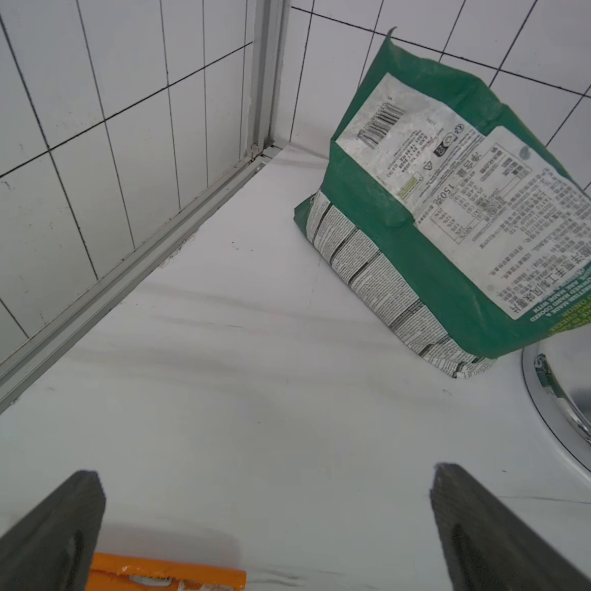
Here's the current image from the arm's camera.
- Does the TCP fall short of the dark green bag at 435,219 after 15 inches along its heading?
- nope
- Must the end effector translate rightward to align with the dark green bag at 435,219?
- yep
